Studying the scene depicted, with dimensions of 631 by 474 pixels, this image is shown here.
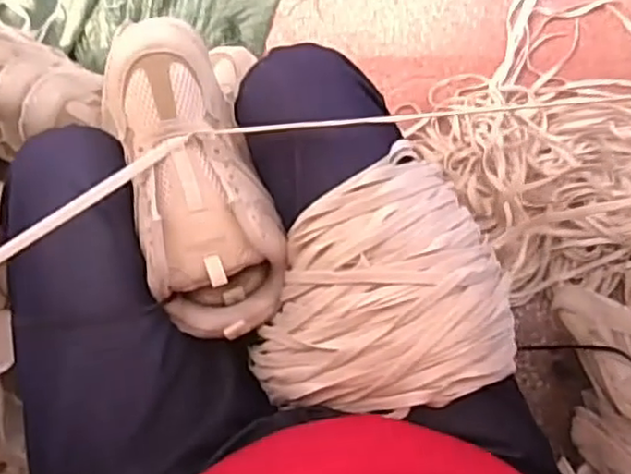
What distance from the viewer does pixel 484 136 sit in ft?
2.750

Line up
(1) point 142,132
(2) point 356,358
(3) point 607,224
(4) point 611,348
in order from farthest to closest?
(3) point 607,224
(4) point 611,348
(1) point 142,132
(2) point 356,358

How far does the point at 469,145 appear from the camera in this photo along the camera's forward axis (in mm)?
865

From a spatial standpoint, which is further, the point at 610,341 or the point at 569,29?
the point at 569,29

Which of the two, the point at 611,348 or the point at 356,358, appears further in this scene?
the point at 611,348

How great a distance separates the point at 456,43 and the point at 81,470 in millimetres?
705

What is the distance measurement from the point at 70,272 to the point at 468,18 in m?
0.657

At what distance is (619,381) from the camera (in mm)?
726

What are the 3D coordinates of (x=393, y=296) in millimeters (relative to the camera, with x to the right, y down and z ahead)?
(49, 38, 434)

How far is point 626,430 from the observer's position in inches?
28.67

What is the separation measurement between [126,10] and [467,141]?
46.6 cm

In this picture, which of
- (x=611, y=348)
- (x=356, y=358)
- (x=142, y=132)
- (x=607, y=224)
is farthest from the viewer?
(x=607, y=224)

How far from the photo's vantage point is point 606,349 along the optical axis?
0.749m

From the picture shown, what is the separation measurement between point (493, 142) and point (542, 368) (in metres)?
0.307

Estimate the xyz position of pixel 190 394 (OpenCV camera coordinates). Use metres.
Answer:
(-0.087, 0.109, 0.474)

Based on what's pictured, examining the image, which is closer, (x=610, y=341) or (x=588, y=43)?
(x=610, y=341)

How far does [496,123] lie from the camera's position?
852mm

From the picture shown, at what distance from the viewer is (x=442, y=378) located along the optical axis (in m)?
0.429

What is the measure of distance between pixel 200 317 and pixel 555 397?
586mm

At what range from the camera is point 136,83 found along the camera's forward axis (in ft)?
1.548

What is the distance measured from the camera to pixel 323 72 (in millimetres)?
496

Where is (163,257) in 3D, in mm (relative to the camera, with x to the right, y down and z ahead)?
(-102, 14, 456)

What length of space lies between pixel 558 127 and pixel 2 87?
0.671 m
